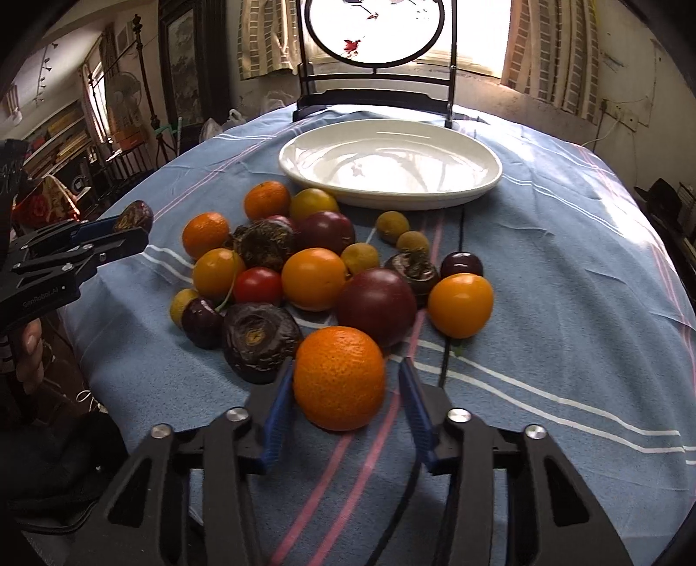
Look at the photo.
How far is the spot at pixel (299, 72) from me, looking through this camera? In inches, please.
~18.1 in.
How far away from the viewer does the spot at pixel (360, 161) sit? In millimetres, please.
~302 mm.
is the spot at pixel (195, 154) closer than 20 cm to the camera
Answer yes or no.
No.
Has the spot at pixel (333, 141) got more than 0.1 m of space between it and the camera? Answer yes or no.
Yes.
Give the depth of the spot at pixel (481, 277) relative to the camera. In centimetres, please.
~13.8 cm.
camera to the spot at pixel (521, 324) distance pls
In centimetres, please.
~14.7 cm.
